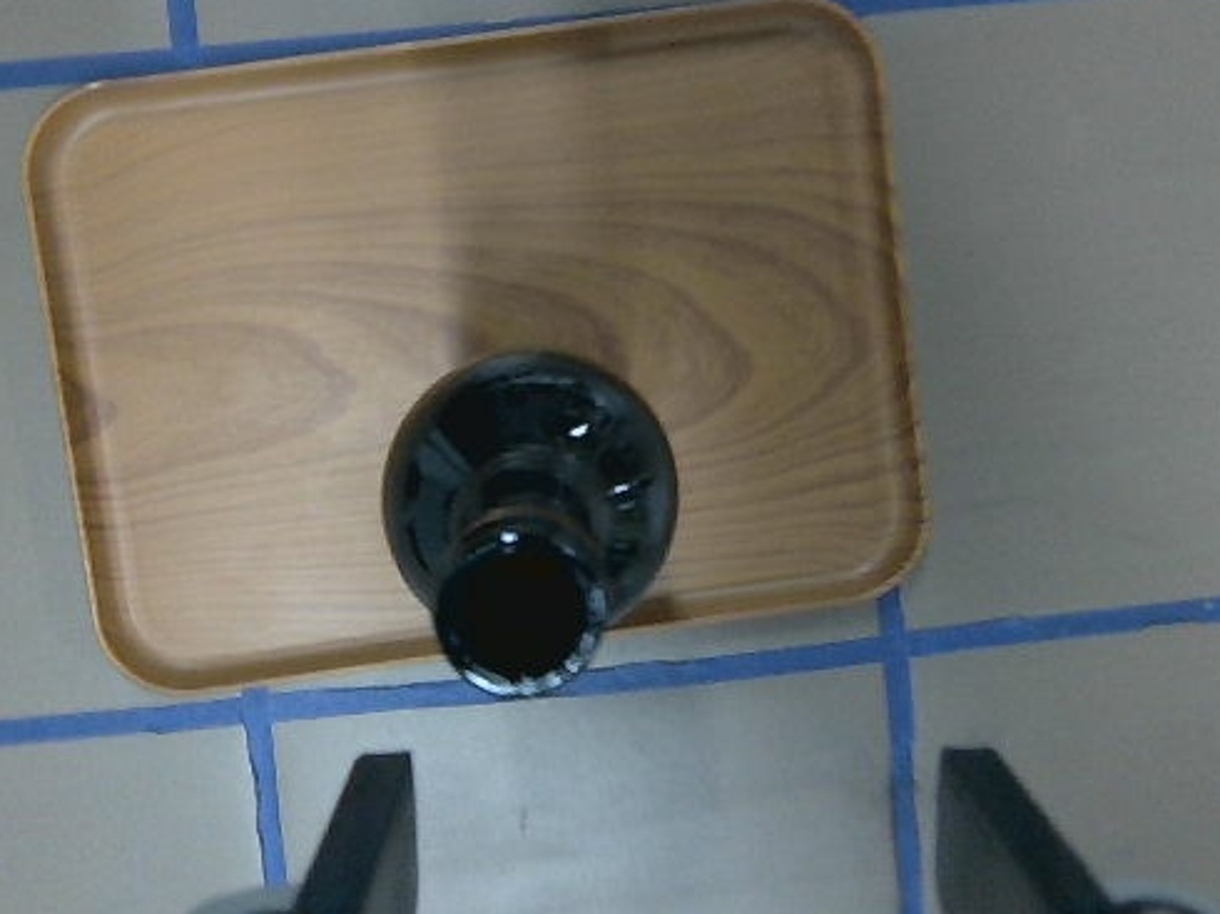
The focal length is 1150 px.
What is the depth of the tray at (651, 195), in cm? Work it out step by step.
True size ≈ 31.2 cm
Opposite edges: (60, 398), (897, 289)
Size in pixels = √((897 - 60)² + (398 - 289)²) = 844 px
Depth = focal length · true size / size in pixels = 1150 · 31.2 / 844 = 42.5 cm
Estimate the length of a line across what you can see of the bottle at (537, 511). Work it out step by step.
True size ≈ 7.7 cm
Opposite edges: (409, 582), (666, 440)
Size in pixels = √((666 - 409)² + (582 - 440)²) = 294 px
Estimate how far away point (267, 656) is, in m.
0.433
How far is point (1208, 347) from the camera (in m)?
0.441
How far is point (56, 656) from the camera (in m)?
0.432
